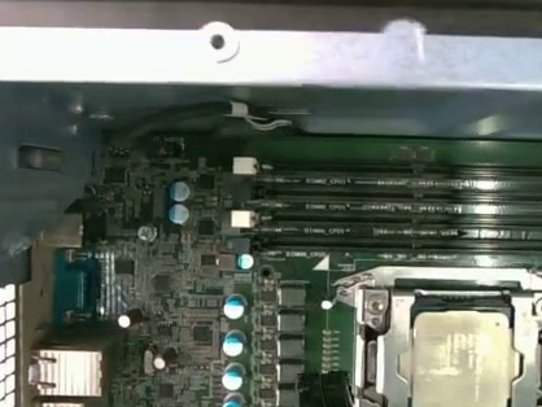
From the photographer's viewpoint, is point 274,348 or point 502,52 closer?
point 502,52

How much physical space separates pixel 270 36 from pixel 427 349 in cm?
17.4

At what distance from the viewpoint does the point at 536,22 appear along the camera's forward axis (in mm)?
61

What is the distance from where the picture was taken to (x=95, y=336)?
19.9 cm

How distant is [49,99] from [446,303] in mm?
162

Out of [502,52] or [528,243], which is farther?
[528,243]

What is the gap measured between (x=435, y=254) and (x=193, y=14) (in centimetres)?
17.1

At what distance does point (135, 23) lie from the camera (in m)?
0.063

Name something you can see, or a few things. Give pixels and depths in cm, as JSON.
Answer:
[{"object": "cpu", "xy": [468, 363], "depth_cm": 20.4}]

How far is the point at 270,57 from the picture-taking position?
63mm

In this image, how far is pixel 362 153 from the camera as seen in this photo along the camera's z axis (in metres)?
0.209

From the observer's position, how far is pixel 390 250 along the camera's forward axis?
210 mm

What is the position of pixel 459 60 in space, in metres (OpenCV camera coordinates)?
(0.023, -0.018, 0.062)

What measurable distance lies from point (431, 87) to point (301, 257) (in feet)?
0.505

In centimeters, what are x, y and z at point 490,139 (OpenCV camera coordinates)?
(9.0, -2.6, 20.7)

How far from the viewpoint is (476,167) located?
0.681ft

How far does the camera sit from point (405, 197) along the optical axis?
0.685ft
